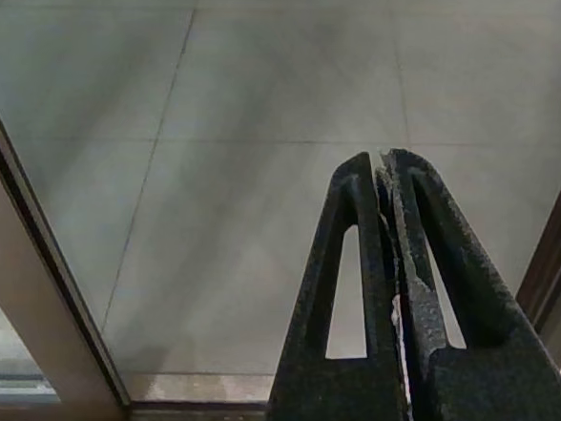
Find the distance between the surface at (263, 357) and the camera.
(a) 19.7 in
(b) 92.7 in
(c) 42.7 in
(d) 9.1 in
c
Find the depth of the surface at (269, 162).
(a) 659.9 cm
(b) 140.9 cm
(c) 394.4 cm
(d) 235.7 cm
b
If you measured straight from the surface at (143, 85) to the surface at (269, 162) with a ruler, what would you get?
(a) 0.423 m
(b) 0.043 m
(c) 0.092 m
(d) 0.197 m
a
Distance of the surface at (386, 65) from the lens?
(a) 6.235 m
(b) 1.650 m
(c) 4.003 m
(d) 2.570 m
b
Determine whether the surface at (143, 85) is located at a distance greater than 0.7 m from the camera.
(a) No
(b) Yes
b
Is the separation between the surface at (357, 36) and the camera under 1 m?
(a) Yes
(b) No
b
